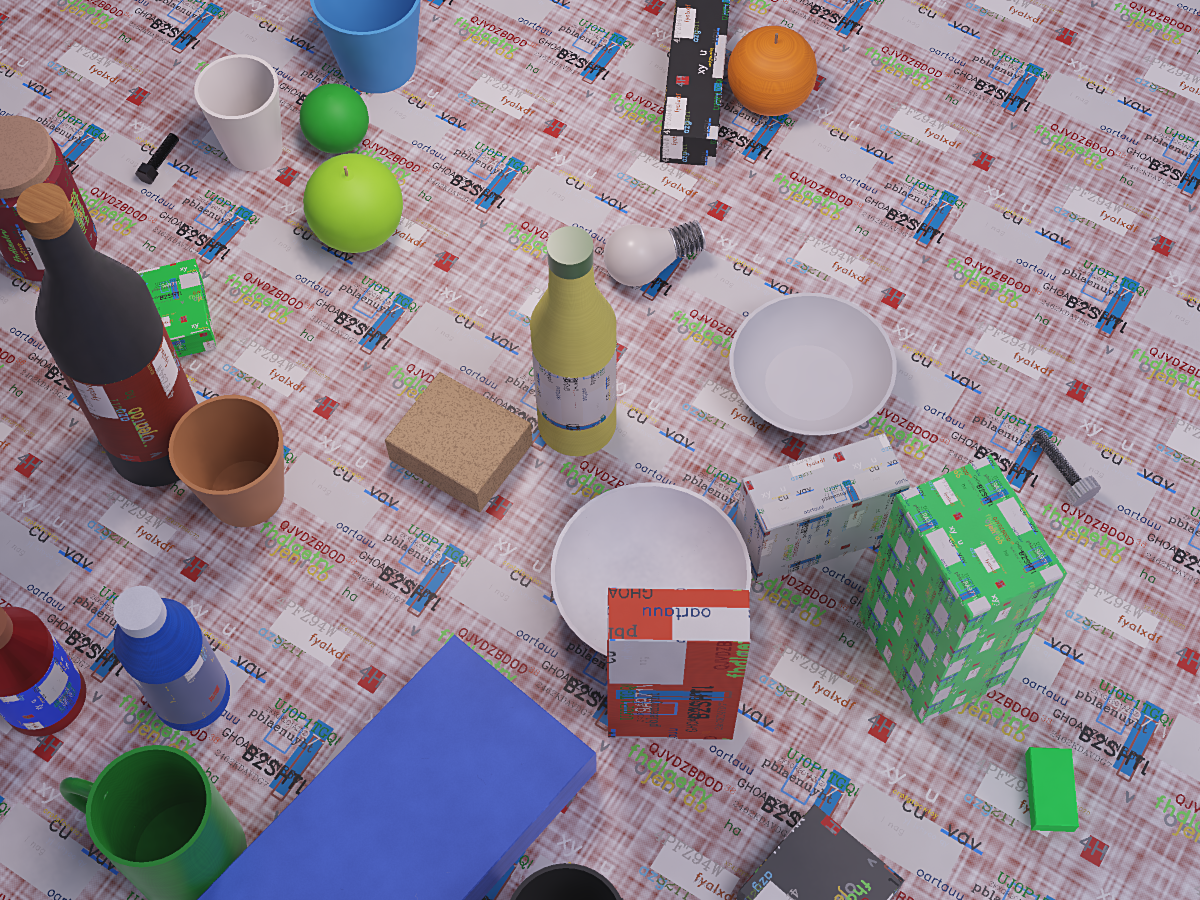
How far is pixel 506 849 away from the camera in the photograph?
3.617 ft

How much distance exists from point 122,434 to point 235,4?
19.09 inches

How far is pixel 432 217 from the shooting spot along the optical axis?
4.567ft

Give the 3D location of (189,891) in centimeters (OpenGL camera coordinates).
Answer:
(-26.1, -28.1, -108.7)

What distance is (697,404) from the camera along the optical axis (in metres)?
1.306

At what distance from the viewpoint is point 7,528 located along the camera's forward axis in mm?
1261

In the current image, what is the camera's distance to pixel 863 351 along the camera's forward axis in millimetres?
1310

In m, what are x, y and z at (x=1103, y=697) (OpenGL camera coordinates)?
(0.351, -0.173, -1.191)

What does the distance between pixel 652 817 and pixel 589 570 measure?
18.4 cm

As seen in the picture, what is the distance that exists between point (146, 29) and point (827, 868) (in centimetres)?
92.2

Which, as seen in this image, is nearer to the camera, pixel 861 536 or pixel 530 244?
pixel 861 536

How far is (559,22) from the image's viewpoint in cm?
149.1

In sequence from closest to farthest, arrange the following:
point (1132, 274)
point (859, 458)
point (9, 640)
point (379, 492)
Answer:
1. point (9, 640)
2. point (859, 458)
3. point (379, 492)
4. point (1132, 274)

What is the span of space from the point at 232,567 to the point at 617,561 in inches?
11.05

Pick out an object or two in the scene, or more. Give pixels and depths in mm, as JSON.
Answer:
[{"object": "bowl", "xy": [642, 551], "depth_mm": 1243}]

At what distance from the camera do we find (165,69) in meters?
1.469

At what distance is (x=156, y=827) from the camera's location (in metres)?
1.148

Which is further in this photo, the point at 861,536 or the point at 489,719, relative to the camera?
the point at 861,536
